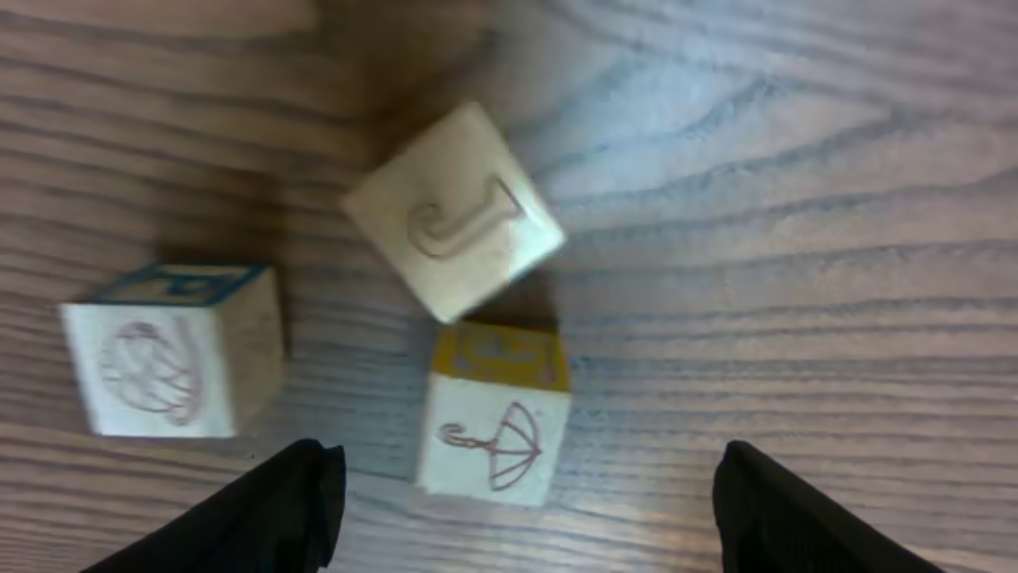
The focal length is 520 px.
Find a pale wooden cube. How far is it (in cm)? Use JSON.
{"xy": [175, 333], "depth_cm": 10.0}
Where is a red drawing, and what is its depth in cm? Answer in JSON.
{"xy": [150, 365], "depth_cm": 10.2}
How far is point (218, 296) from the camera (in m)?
0.104
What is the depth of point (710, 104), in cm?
11.6
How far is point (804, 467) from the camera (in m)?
0.149
